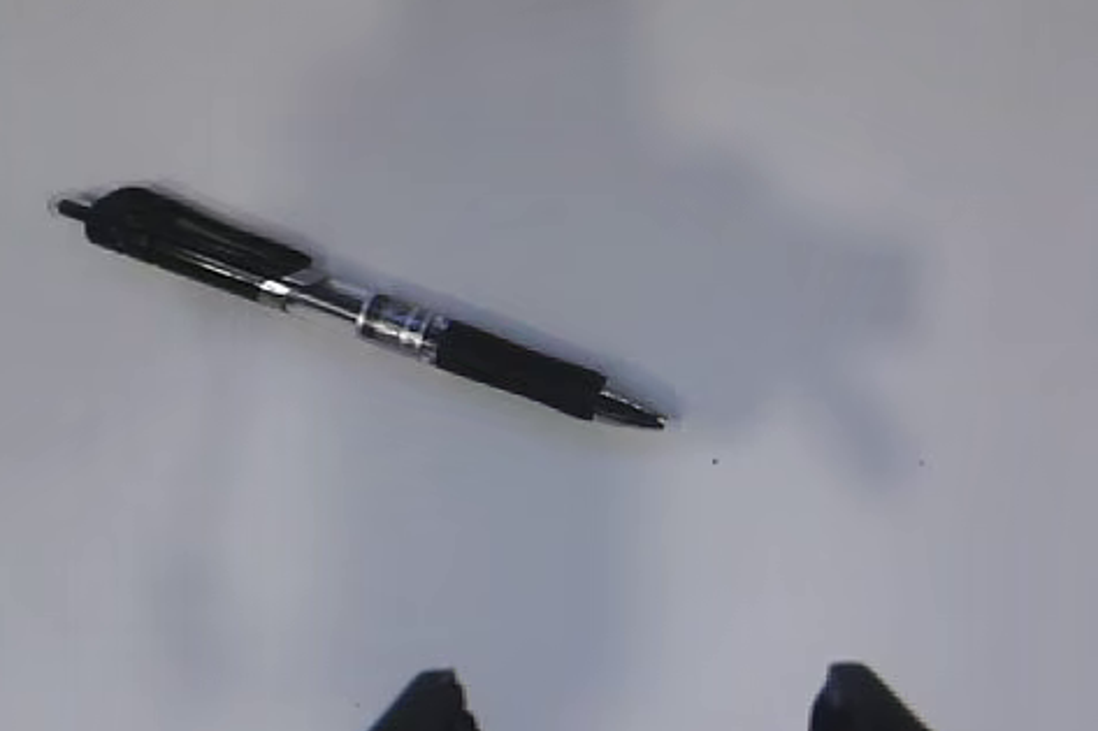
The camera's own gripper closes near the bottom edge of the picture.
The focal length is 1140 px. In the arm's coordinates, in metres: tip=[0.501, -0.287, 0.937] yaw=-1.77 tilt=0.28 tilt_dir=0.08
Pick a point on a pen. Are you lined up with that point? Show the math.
Pen: pixel (145, 226)
Where the gripper would land: (671, 474)
Offset right in the image ≈ -0.120 m
Offset up in the image ≈ 0.057 m
Image right, in the arm's axes = (cos(yaw), sin(yaw)) = (cos(-1.77), sin(-1.77)) = (-0.198, -0.980)
Image up, in the arm's axes = (-sin(yaw), cos(yaw)) = (0.980, -0.198)
Move = offset right × image right + offset up × image up = -0.120 × (-0.198, -0.980) + 0.057 × (0.980, -0.198) = (0.080, 0.106) m
Target = tip + move = (0.501, -0.287) + (0.080, 0.106) = (0.581, -0.181) m
Distance to move = √(0.080² + 0.106²) = 0.133 m
Lined up (within 0.02 m)? 0.133 ≥ 0.02, so no
